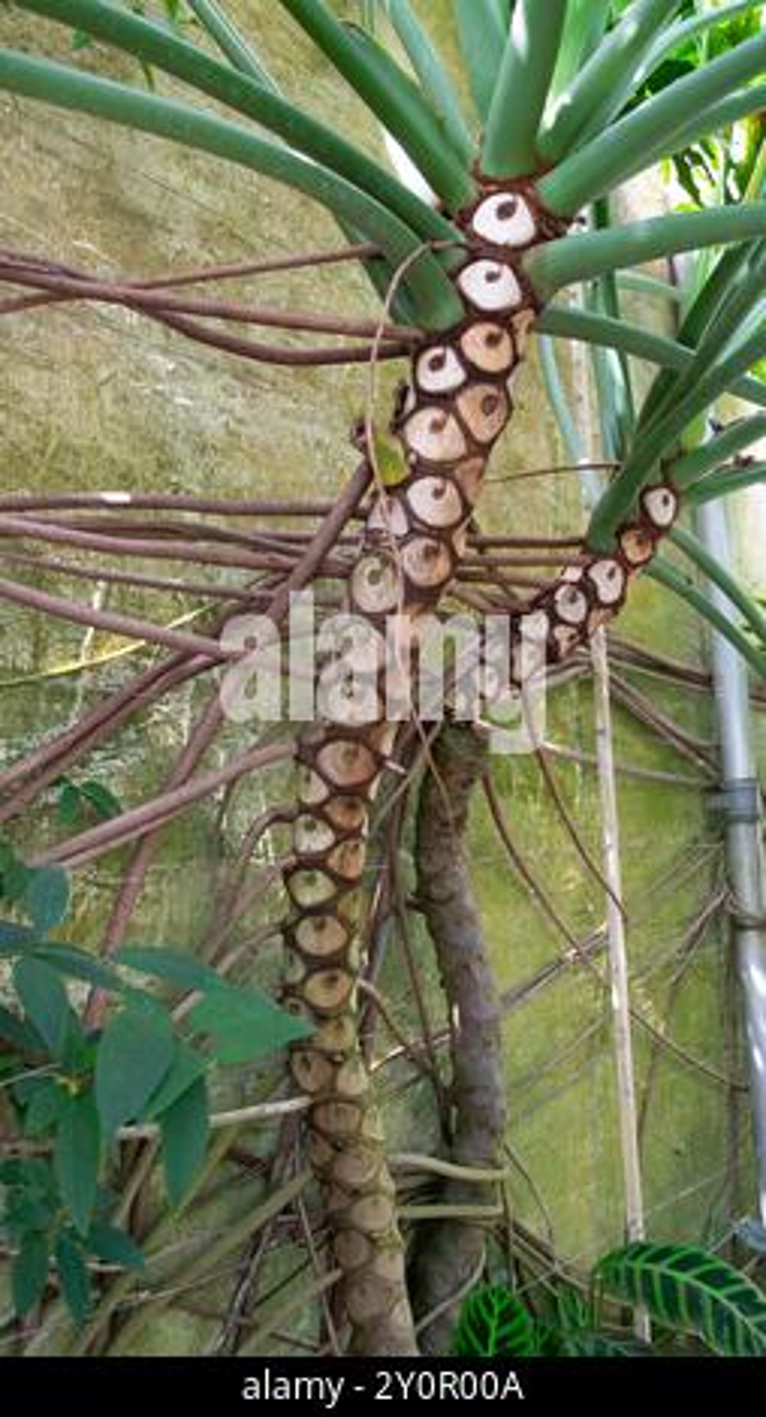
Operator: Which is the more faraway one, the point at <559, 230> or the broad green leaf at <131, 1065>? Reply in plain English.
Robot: The point at <559, 230> is the farther one.
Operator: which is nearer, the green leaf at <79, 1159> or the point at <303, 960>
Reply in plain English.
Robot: The green leaf at <79, 1159> sits closer.
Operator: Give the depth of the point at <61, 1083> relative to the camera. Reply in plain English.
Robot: That's 2.42 m.
